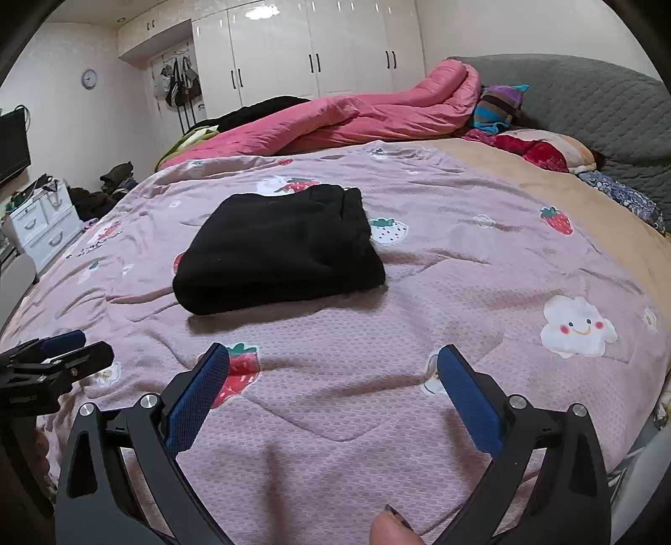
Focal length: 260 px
What depth would a depth sensor at the camera report for the surface at (427,309)? around 0.185m
Can you tell how far the surface at (282,481) is from the camera? around 0.104m
Depth-wise, which is further back, the surface at (420,216) or the surface at (434,381)? the surface at (420,216)
How far off is the surface at (179,91) from whoever took this picture? around 2.101m
Report the point-to-point distance between the surface at (290,303) and the surface at (420,216). around 0.222m
Is the surface at (290,303) nearer than 0.5m to the camera or not? yes
Let me check the distance from the surface at (179,91) to the surface at (427,309). around 3.563m
Work out how far the surface at (177,378) is from the camera's viewpoint. around 0.077m
